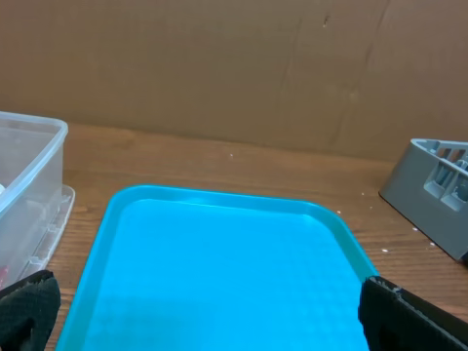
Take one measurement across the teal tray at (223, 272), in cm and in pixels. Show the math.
Actual size ≈ 30.3 cm
Edge pixels: (85, 268), (373, 268)
Apparent size = 373 − 85 = 288 px
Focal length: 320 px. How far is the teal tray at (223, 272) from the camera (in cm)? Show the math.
Distance = focal length × actual size / apparent size = 320 × 30.3 / 288 = 33.7 cm
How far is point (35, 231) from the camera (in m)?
0.293
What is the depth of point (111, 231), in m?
0.343
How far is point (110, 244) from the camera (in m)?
0.331
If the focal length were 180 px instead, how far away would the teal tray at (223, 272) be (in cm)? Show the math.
Distance = focal length × actual size / apparent size = 180 × 30.3 / 288 = 18.9 cm
